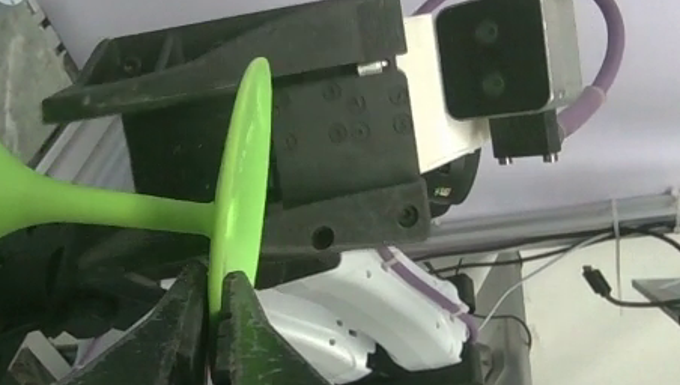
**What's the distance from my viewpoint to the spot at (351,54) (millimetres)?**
Roughly 213 millimetres.

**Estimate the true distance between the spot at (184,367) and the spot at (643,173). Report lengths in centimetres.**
I'd say 70 centimetres.

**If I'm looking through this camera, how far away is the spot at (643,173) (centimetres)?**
It's about 71 centimetres away.

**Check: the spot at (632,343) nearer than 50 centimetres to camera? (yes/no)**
No.

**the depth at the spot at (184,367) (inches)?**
Estimated at 3 inches.

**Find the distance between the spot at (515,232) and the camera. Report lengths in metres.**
0.74 metres or so.

